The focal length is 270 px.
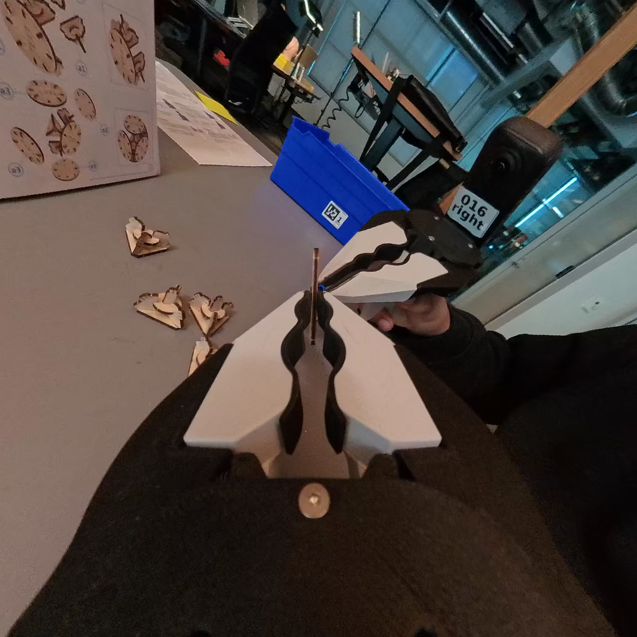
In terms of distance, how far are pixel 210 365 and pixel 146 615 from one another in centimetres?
5.6

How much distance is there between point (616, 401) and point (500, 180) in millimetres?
232

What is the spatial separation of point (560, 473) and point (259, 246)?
366 mm

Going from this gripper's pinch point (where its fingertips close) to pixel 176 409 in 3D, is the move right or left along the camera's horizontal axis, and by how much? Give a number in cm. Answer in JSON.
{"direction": "left", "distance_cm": 3.8}

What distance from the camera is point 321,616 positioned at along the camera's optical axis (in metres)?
0.038

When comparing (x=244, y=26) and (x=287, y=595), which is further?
(x=244, y=26)

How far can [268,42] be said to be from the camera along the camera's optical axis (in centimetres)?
179.8

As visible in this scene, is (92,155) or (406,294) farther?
(92,155)

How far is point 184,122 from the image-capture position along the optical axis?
408 millimetres

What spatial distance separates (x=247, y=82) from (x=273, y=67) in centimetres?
121.0

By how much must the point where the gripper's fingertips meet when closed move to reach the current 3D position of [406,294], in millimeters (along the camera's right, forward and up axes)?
(59, 28, 2)

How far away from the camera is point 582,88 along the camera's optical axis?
193.2 cm

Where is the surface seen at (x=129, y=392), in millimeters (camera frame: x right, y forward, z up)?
(-101, 143, -40)

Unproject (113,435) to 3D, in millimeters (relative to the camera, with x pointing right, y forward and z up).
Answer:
(-98, 128, -56)

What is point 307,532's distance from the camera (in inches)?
1.82

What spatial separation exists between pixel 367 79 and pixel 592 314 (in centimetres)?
274.5

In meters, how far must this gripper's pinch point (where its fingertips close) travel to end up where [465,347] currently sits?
0.266

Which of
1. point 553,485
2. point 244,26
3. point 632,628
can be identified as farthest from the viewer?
point 244,26

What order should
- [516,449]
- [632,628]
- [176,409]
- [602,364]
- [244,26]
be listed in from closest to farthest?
[176,409] < [632,628] < [516,449] < [602,364] < [244,26]

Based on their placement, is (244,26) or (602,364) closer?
(602,364)

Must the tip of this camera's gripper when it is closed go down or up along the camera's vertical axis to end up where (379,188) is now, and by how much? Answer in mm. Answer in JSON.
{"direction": "up", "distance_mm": 280}

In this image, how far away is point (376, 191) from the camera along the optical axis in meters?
0.614

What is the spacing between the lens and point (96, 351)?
14.6 cm

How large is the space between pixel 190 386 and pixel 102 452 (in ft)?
0.281

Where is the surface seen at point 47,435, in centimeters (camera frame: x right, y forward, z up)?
(-11.6, 11.5, -5.0)

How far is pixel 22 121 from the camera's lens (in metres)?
0.159

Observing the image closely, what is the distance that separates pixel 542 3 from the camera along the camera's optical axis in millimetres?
2874
